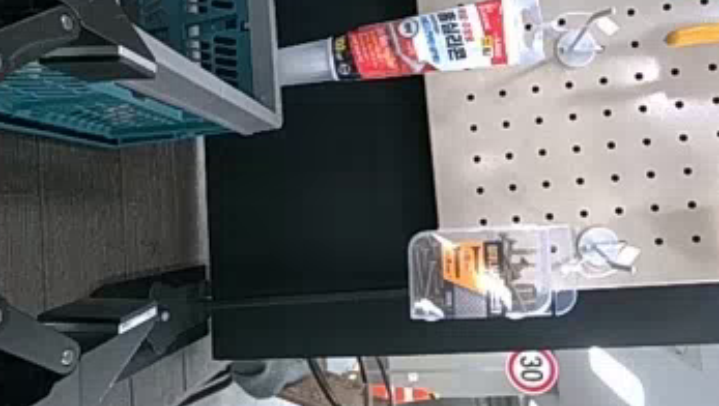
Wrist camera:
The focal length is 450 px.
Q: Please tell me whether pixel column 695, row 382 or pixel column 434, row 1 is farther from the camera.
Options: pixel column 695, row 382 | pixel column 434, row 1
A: pixel column 695, row 382
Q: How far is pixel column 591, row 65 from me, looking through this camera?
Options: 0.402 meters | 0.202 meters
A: 0.402 meters
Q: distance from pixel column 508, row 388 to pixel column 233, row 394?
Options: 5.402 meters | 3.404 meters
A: 3.404 meters
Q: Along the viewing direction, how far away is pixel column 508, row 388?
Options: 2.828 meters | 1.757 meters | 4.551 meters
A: 4.551 meters
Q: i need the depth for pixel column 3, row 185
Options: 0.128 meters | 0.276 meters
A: 0.276 meters
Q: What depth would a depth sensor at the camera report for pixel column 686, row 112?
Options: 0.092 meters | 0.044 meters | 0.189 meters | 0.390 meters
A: 0.390 meters
